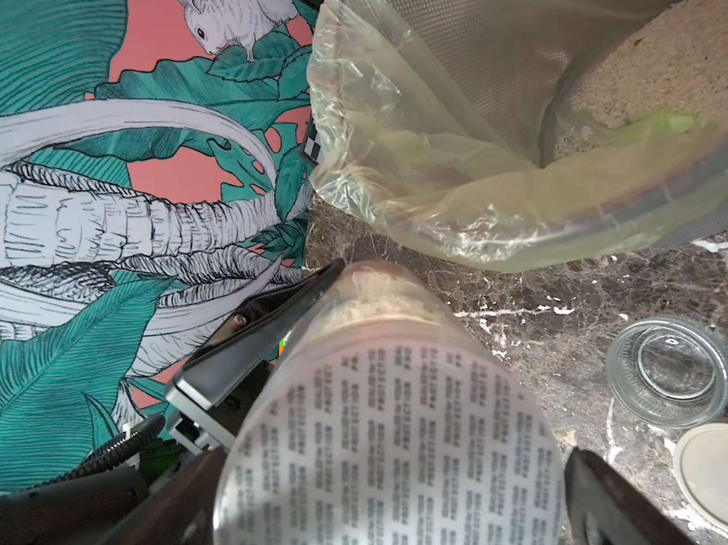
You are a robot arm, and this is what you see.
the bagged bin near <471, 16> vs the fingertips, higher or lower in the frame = higher
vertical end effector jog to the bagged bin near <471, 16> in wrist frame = 0.118 m up
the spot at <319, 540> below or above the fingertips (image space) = below
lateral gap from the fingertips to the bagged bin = 0.060 m to the right
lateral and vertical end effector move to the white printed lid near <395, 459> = 0.000 m to the right / 0.015 m up
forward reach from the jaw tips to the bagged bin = 0.276 m
